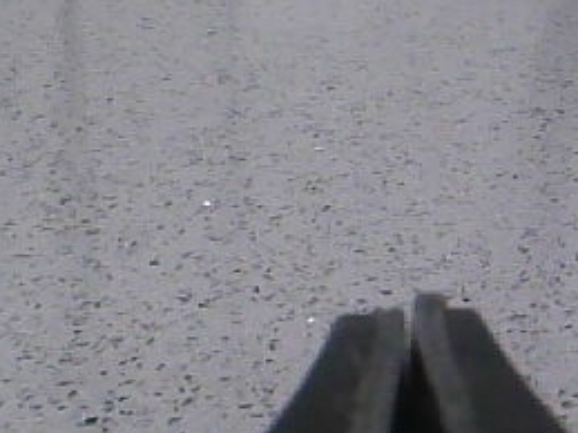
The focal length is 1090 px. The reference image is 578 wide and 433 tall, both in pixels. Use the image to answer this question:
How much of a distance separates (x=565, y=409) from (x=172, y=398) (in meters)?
0.086

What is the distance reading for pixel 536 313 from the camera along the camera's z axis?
10.55 inches

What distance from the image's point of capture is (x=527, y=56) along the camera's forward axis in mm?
425

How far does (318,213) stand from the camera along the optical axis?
12.59 inches

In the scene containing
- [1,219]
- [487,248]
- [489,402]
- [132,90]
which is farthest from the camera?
[132,90]

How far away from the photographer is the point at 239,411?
24.3 centimetres

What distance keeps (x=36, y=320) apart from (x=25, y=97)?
0.152 meters

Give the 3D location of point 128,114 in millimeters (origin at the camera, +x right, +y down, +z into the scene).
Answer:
(-56, -36, 392)

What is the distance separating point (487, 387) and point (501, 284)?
18.6cm

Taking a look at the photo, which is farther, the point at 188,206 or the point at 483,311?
the point at 188,206

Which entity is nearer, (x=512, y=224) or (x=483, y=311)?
(x=483, y=311)

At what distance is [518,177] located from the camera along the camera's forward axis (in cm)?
33.2

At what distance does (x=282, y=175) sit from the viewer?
34.3 cm

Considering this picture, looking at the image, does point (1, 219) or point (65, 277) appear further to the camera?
point (1, 219)

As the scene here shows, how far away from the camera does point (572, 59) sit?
1.377ft

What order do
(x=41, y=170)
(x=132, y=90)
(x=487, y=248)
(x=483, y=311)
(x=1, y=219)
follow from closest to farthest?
(x=483, y=311) → (x=487, y=248) → (x=1, y=219) → (x=41, y=170) → (x=132, y=90)

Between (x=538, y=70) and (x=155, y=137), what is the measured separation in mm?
149

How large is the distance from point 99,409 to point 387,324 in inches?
5.76

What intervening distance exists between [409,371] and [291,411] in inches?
0.67

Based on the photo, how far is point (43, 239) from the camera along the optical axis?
31.6 cm

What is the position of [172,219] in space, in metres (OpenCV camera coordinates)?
(-0.033, 0.001, 0.322)

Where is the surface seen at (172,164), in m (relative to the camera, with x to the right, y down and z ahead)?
(-0.037, -0.017, 0.355)

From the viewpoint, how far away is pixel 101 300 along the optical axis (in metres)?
0.286
